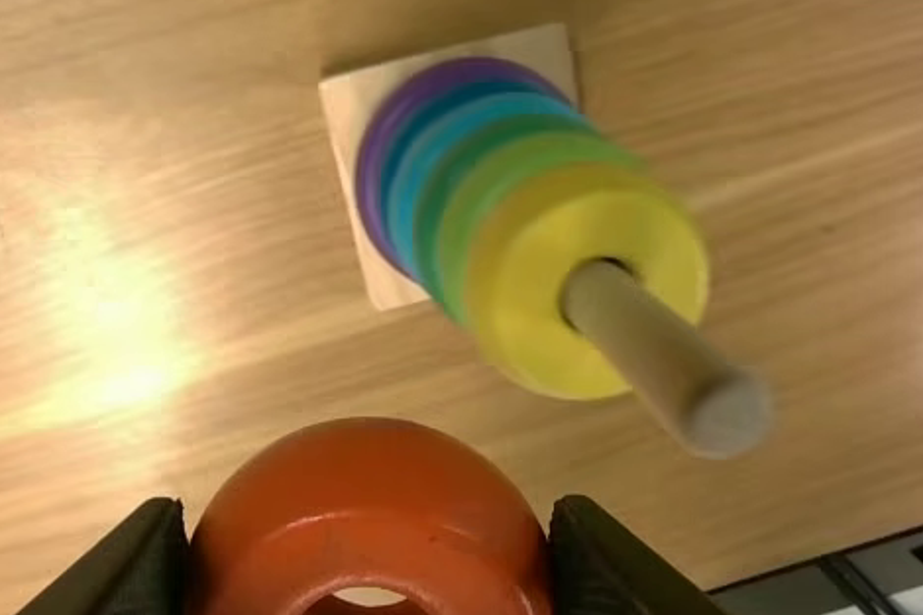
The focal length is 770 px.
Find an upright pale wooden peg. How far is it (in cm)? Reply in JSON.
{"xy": [666, 358], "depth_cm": 11.3}
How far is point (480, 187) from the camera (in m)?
0.17
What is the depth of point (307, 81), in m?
0.27
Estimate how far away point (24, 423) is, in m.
0.30
